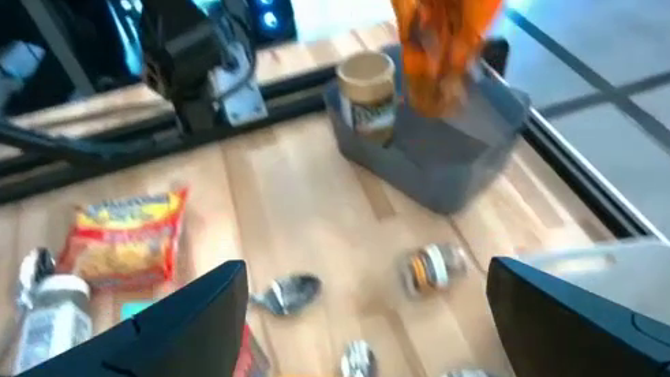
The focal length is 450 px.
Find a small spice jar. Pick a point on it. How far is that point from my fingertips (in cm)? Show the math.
Where the fingertips would meet: pixel (380, 284), depth: about 10.9 cm
Small spice jar: pixel (434, 267), depth: about 39.0 cm
Ahead = object depth - fingertip depth = 39.0 - 10.9 = 28.1 cm
Right of the fingertips: about 7.5 cm
Down from the fingertips: about 3.3 cm
Distance = sqrt(ahead^2 + right^2 + down^2) = sqrt(28.1^2 + 7.5^2 + 3.3^2) = 29.3 cm
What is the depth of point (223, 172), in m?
0.55
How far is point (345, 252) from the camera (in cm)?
45.6
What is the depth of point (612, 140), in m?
1.67
